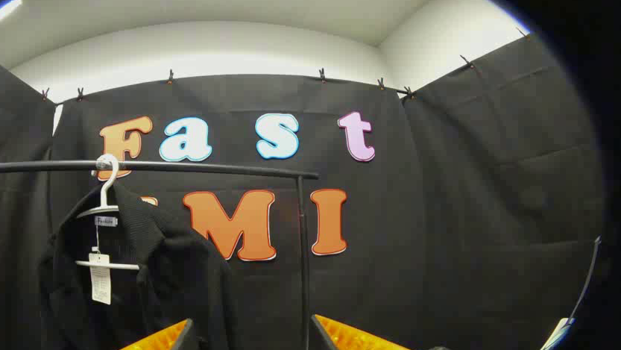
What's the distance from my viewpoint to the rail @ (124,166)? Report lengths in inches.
Approx. 12.4 inches
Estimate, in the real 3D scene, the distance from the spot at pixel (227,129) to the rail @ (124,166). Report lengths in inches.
Approx. 29.7 inches
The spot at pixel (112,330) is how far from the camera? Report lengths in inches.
Approx. 8.2 inches
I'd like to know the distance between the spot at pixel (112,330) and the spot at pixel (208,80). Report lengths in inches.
Approx. 49.7 inches
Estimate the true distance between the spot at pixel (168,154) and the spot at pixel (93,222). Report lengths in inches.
Approx. 29.5 inches
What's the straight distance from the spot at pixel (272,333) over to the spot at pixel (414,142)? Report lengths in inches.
Approx. 53.9 inches
